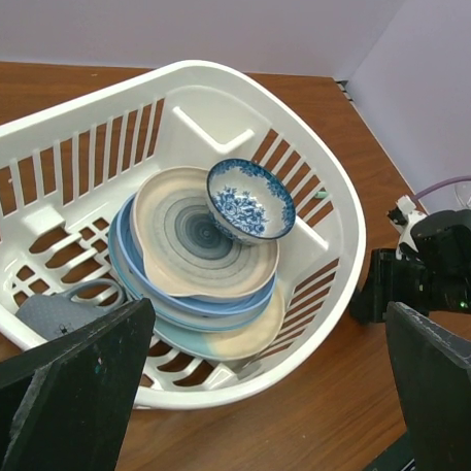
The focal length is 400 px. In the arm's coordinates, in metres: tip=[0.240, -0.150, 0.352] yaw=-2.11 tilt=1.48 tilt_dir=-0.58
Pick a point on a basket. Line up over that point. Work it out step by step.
Basket: at (43, 180)
Spot straight below the gripper: (132, 449)
Offset right in the image ≈ -0.151 m
Offset up in the image ≈ 0.231 m
Image right, in the arm's axes = (cos(yaw), sin(yaw)) = (cos(-2.11), sin(-2.11)) = (-0.513, -0.858)
Image up, in the arm's axes = (-sin(yaw), cos(yaw)) = (0.858, -0.513)
Move = offset right × image right + offset up × image up = -0.151 × (-0.513, -0.858) + 0.231 × (0.858, -0.513) = (0.276, 0.011) m
Target = tip + move = (0.240, -0.150) + (0.276, 0.011) = (0.516, -0.139) m
Length of the move = √(0.276² + 0.011²) = 0.276 m
Lined up already (within 0.02 m)? 0.276 ≥ 0.02, so no
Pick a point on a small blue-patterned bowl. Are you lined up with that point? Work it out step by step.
Small blue-patterned bowl: at (249, 203)
Spot straight below the gripper: (132, 449)
Offset right in the image ≈ 0.078 m
Offset up in the image ≈ 0.289 m
Image right, in the arm's axes = (cos(yaw), sin(yaw)) = (cos(-2.11), sin(-2.11)) = (-0.513, -0.858)
Image up, in the arm's axes = (-sin(yaw), cos(yaw)) = (0.858, -0.513)
Move = offset right × image right + offset up × image up = 0.078 × (-0.513, -0.858) + 0.289 × (0.858, -0.513) = (0.208, -0.215) m
Target = tip + move = (0.240, -0.150) + (0.208, -0.215) = (0.448, -0.365) m
Length of the move = √(0.208² + (-0.215)²) = 0.299 m
Lined up (within 0.02 m)? 0.299 ≥ 0.02, so no
